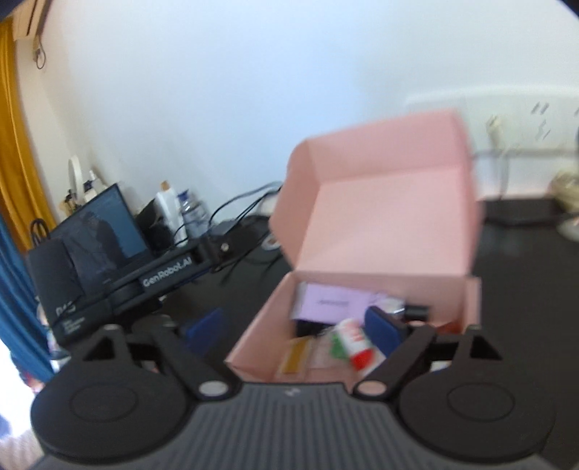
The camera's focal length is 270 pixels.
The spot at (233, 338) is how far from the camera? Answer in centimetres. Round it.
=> roughly 29 cm
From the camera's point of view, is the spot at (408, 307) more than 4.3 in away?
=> yep
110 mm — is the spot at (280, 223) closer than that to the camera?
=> nope
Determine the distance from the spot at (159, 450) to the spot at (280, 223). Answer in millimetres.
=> roughly 194 mm
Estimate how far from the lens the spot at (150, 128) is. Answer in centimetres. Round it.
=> roughly 61 cm
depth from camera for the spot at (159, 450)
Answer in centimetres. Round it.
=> roughly 3 cm
